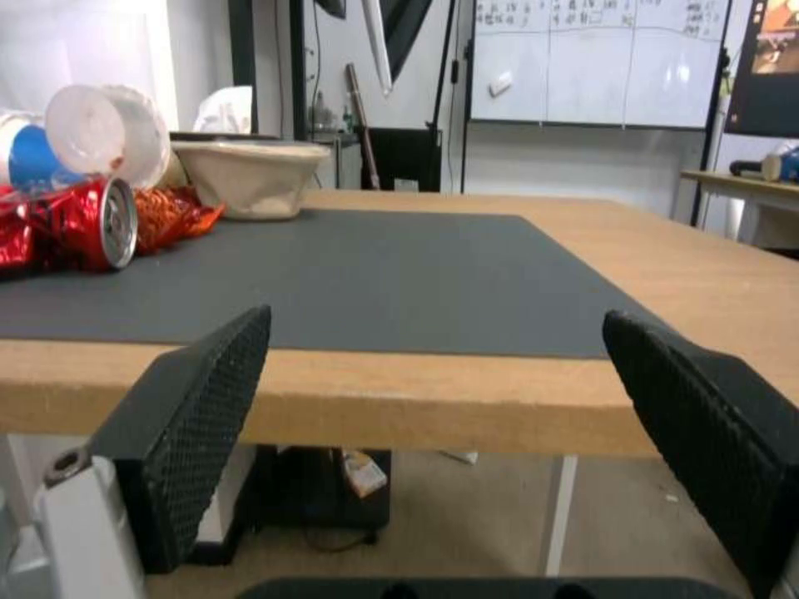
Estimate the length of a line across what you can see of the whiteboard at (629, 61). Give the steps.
Real size ≈ 146.1 cm
Edges: (474, 56), (717, 64)
Apparent size = √((717 − 474)² + (64 − 56)²) = 243 px
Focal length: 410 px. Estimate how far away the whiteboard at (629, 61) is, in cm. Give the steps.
Distance = focal length × real size / apparent size = 410 × 146.1 / 243 = 246.5 cm
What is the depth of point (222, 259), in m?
0.361
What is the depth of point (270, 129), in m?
1.165
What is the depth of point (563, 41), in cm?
236.6
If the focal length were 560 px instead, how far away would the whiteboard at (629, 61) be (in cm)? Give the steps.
Distance = focal length × real size / apparent size = 560 × 146.1 / 243 = 336.7 cm
